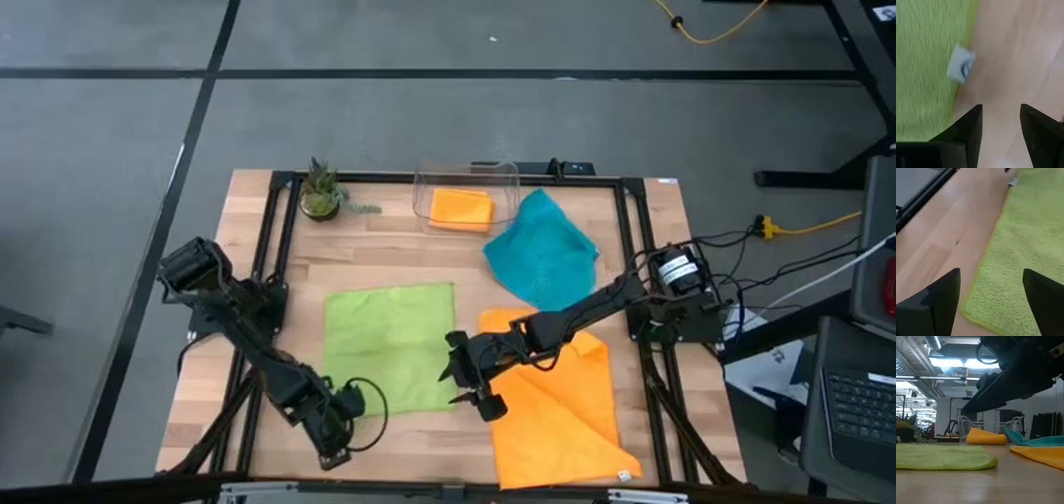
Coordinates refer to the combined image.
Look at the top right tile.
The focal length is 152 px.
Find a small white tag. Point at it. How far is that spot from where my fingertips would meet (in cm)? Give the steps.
Where the fingertips would meet: at (999, 112), depth ≈ 11.0 cm
Small white tag: at (961, 70), depth ≈ 10.6 cm
Ahead = object depth − fingertip depth = 10.6 − 11.0 = -0.4 cm
Right of the fingertips ≈ -2.7 cm
Down from the fingertips ≈ -3.0 cm
Distance = √(ahead² + right² + down²) = √((-0.4)² + (-2.7)² + (-3.0)²) = 4.1 cm
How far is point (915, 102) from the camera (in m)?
0.104
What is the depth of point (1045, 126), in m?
0.069
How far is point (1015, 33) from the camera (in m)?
0.111
